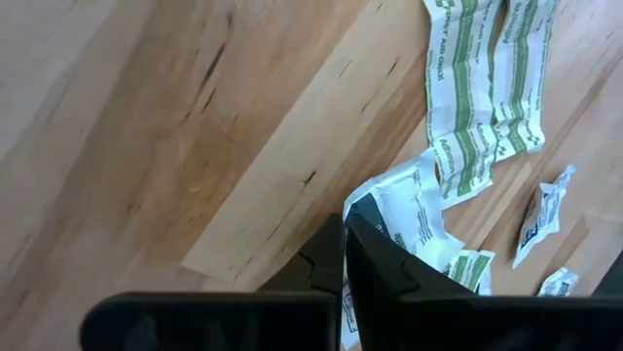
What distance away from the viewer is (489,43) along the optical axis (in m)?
0.107

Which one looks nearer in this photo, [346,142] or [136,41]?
[136,41]

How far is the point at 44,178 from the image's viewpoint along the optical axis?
0.063 metres

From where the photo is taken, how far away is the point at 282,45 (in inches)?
2.98

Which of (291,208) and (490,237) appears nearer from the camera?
(291,208)

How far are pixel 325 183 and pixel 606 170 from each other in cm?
20.5

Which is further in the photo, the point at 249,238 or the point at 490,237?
the point at 490,237

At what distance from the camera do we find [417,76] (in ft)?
0.322

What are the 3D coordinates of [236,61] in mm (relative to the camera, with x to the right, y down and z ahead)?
(-18, -27, 72)

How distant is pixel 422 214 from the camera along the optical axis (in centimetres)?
12.1

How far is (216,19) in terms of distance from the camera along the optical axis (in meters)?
0.067

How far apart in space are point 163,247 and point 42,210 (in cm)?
2.6

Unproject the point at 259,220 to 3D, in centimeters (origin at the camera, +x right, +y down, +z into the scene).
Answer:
(-1.6, 1.2, 9.0)

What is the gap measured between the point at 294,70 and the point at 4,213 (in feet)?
0.223

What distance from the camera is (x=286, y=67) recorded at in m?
0.078

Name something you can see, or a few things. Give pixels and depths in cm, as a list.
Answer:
- white packet (404,211): 11.6 cm

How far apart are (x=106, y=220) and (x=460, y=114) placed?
4.43 inches

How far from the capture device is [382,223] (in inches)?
4.43
